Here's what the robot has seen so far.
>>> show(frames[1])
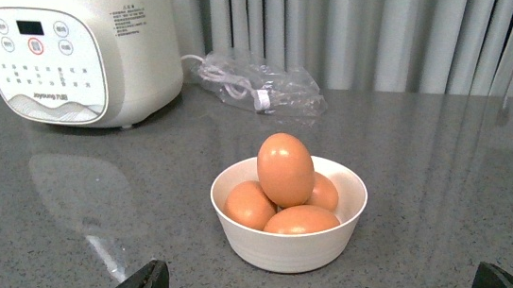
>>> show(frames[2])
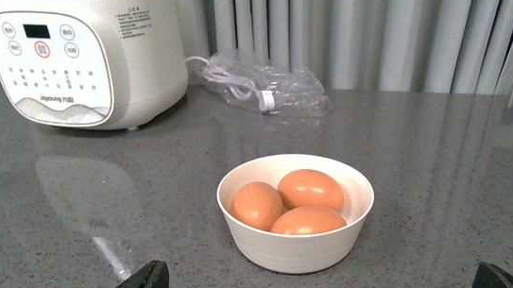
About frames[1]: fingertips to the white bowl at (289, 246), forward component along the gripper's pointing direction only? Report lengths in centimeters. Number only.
11.8
